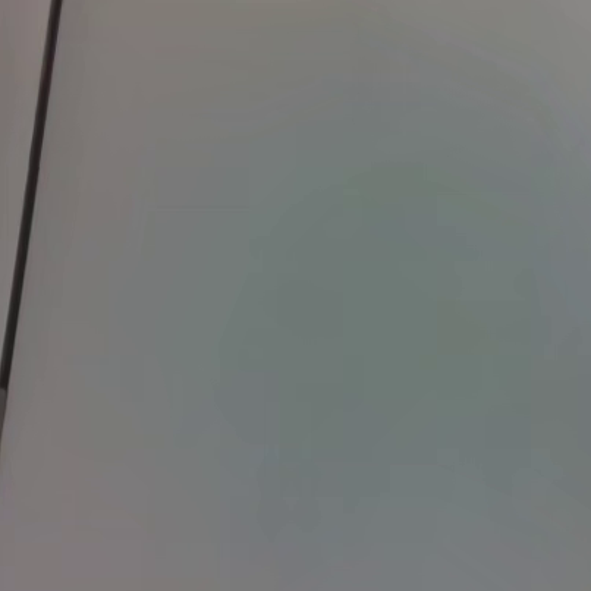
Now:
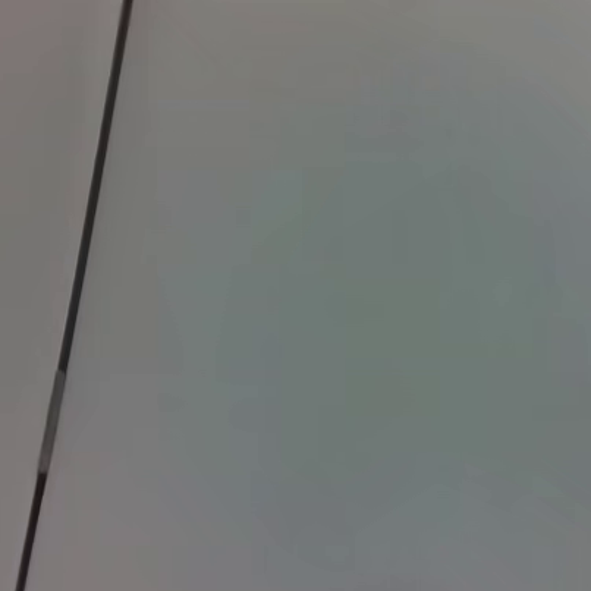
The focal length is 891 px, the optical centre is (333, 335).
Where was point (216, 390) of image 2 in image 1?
[177, 401]
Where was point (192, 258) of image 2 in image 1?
[144, 255]
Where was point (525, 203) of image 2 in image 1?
[508, 180]
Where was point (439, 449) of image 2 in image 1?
[425, 453]
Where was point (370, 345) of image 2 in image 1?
[345, 343]
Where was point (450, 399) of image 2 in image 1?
[436, 398]
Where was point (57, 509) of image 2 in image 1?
[3, 542]
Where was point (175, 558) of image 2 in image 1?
[138, 589]
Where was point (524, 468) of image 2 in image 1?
[517, 469]
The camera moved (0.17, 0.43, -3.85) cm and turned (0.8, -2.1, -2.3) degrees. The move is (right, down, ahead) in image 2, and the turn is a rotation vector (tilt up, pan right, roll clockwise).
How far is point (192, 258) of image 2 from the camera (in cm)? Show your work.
In image 1: (144, 255)
Lens distortion: small
Without the rotation = (144, 255) rotated by (-0.8, 2.1, 2.3) degrees = (181, 261)
Parallax in x = 181 - 192 = -11 px
Pixels from centre = 181 - 333 = -152 px
Depth = (focal length * move right - pixels from centre * move ahead) / parallax = (891 * 0.17 - (-152) * (-3.85)) / (-11) = (151.47 - 585.2) / (-11) = -433.73 / (-11) = 39.4 cm
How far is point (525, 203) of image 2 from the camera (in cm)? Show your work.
In image 1: (508, 180)
Lens distortion: small
Without the rotation = (508, 180) rotated by (-0.8, 2.1, 2.3) degrees = (548, 199)
Parallax in x = 548 - 525 = 23 px
Pixels from centre = 548 - 333 = 215 px
Depth = (focal length * move right - pixels from centre * move ahead) / parallax = (891 * 0.17 - 215 * (-3.85)) / 23 = (151.47 - (-827.75)) / 23 = 979.22 / 23 = 42.6 cm
